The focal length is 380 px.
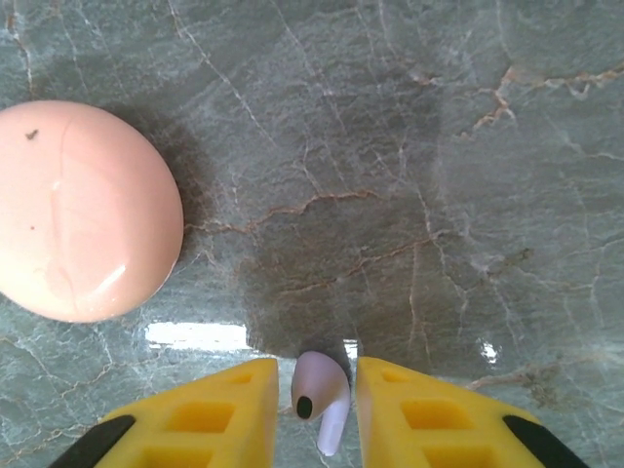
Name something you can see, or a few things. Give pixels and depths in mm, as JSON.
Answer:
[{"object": "pink dome", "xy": [84, 210], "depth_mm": 74}, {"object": "lilac earbud", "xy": [322, 389], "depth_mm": 91}]

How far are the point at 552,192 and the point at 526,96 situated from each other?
0.070 feet

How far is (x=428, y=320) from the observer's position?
94mm

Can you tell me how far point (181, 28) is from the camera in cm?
8.2

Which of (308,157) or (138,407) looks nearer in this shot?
(138,407)

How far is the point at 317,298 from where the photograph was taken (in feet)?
0.315

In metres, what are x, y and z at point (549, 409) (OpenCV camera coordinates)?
(0.060, 0.046, 0.096)

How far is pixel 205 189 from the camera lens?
0.092 metres

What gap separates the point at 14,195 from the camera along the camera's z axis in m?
0.076

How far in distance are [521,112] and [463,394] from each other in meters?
0.057

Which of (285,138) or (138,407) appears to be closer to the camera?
(138,407)

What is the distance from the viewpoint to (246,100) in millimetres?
85

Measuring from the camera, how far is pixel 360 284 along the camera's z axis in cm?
9.3

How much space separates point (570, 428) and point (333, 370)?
63 millimetres

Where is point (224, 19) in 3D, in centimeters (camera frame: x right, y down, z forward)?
(-1.9, -4.5, 8.1)

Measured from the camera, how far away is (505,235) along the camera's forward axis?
85 millimetres

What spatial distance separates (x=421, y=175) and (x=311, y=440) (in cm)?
8.0
